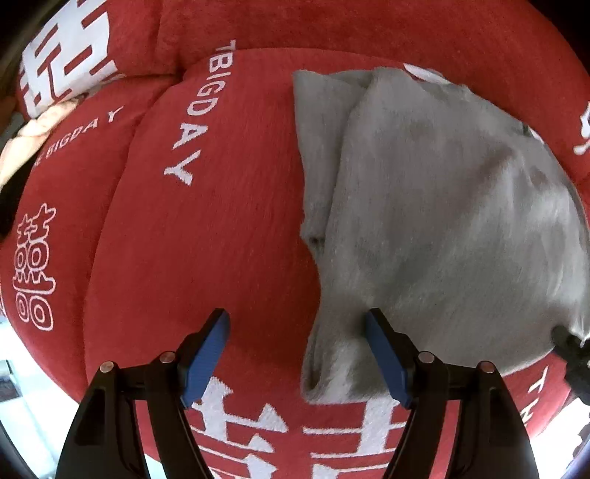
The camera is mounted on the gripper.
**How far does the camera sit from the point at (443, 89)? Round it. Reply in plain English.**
It's 17 cm away.

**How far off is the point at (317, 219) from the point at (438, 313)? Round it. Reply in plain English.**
Just about 10 cm.

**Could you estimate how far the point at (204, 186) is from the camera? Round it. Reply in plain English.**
16 cm.

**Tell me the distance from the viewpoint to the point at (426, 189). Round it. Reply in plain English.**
That's 13 cm.

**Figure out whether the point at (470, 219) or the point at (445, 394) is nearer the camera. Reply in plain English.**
Closer: the point at (445, 394)

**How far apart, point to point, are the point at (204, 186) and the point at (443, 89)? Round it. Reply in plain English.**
Just about 27 cm.

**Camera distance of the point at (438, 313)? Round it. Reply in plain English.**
It's roughly 12 cm from the lens.

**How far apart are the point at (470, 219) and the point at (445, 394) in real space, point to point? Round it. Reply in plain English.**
roughly 12 cm

